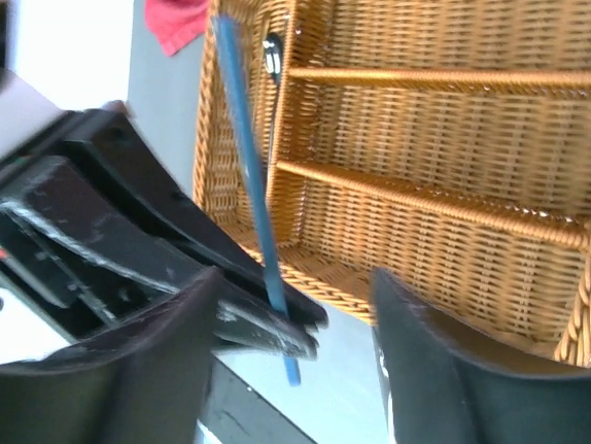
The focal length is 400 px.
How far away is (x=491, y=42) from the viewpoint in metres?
0.288

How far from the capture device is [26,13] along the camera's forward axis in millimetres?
626

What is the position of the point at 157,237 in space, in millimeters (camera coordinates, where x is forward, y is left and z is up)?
(151, 51, -6)

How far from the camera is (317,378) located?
0.446 meters

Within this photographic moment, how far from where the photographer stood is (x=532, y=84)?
9.03 inches

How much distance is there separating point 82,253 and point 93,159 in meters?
0.034

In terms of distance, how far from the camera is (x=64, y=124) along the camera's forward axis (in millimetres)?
150

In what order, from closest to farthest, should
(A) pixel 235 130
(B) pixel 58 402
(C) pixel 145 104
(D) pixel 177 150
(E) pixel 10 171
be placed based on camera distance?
(B) pixel 58 402 < (E) pixel 10 171 < (A) pixel 235 130 < (D) pixel 177 150 < (C) pixel 145 104

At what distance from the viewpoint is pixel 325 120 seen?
398 mm

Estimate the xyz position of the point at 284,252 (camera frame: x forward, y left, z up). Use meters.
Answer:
(0.414, 0.011, -0.032)

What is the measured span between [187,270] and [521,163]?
0.248 m

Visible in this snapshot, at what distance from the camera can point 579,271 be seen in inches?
10.33

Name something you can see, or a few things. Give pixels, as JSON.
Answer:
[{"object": "blue utensil", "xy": [247, 176]}]

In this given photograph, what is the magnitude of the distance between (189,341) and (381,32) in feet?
1.094

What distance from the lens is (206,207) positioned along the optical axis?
472mm

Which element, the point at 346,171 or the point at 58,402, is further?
the point at 346,171

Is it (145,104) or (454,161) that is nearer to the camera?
(454,161)
